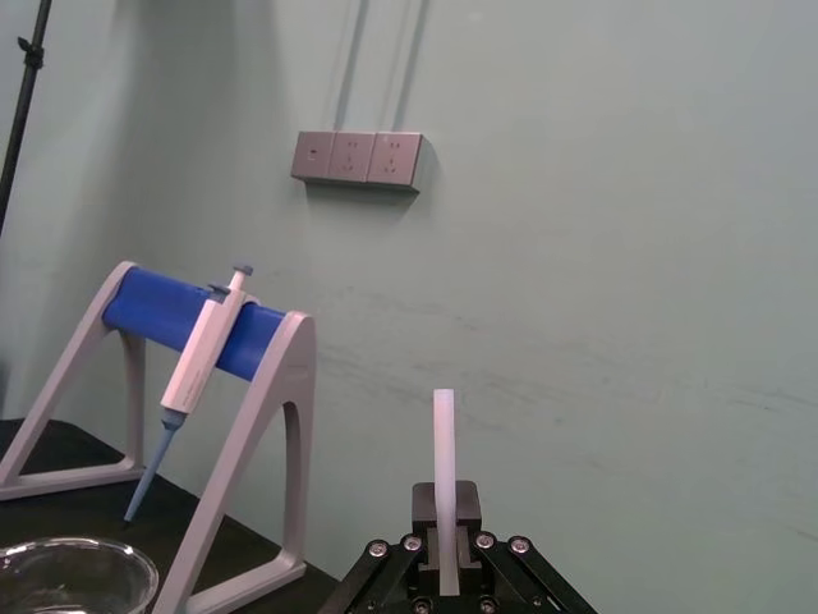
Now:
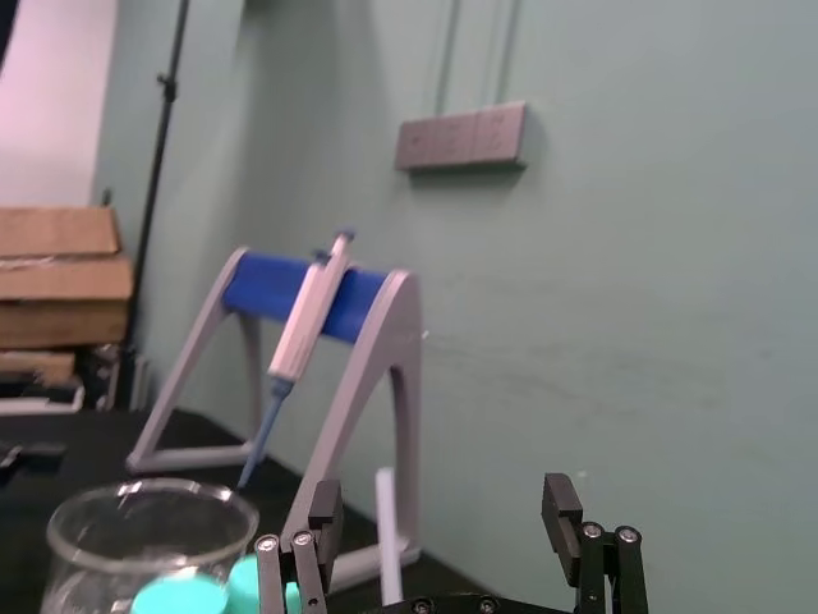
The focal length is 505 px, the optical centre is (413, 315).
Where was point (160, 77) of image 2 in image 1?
[22, 41]
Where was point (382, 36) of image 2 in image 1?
[284, 38]
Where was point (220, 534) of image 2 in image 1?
[123, 583]
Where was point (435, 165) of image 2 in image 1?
[332, 180]
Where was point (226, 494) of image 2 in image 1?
[129, 550]
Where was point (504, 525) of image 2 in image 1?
[383, 526]
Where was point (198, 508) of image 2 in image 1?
[97, 558]
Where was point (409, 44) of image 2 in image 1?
[311, 52]
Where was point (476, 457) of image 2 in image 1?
[359, 463]
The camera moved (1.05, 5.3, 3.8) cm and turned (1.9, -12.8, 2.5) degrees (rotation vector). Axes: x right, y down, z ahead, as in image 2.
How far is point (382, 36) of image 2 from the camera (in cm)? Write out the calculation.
Same point in image 1: (284, 38)
Lens distortion: small
Without the rotation = (284, 38) rotated by (-1.9, 12.8, -2.5) degrees = (390, 71)
Disparity in y = 71 − 36 = 35 px
Pixels from centre = 71 − 315 = -244 px
Depth = (focal length × move down − pixels from centre × move ahead) ÷ disparity = (505 × 5.3 − (-244) × 3.8) ÷ 35 = (2676.5 − (-927.2)) ÷ 35 = 3603.7 ÷ 35 = 103.0 cm
